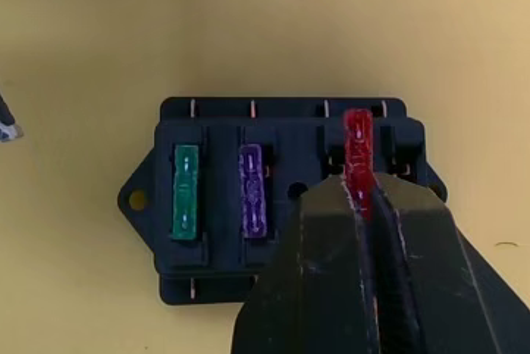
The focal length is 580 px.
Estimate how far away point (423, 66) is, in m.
0.16
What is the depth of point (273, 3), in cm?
15.9
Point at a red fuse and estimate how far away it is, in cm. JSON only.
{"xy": [358, 121], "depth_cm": 10.6}
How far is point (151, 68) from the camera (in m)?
0.15
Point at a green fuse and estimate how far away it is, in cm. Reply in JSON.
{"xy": [185, 153], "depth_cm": 12.8}
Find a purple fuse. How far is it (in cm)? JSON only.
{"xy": [251, 153], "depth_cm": 12.9}
